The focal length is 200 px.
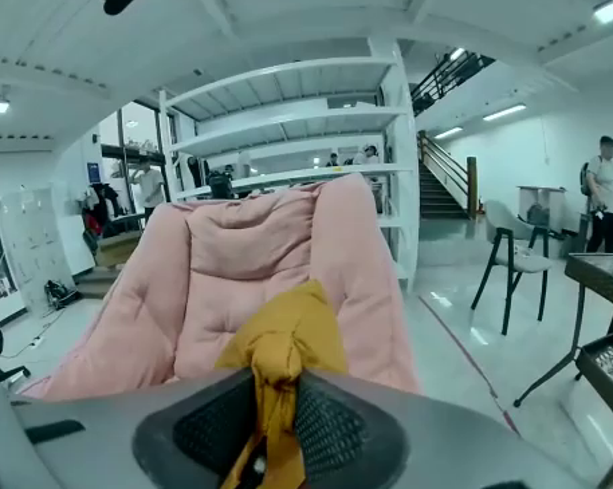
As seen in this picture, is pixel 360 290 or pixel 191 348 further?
pixel 191 348

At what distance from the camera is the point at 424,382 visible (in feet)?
2.809

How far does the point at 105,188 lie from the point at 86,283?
220.4 cm

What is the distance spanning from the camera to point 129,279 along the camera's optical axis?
39.1 centimetres

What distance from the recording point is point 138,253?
0.436 metres

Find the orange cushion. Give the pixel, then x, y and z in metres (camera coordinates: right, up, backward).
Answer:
(275, 371), at (-0.014, -0.065, -0.090)

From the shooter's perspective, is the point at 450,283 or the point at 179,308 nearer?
the point at 179,308

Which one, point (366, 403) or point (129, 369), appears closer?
point (366, 403)

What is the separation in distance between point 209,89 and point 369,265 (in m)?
1.907

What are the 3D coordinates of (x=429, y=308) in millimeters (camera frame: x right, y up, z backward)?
(998, -487, -1483)

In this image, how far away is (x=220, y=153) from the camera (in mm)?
2052

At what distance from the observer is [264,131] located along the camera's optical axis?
1637mm

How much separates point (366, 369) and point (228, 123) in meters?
2.517

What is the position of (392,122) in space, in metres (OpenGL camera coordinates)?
(0.768, 1.071, -1.647)

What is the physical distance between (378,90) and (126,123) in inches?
227.84

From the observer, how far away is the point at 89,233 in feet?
8.428

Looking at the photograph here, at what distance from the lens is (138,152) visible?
412.9 centimetres

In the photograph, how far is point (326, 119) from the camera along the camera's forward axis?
1510 mm
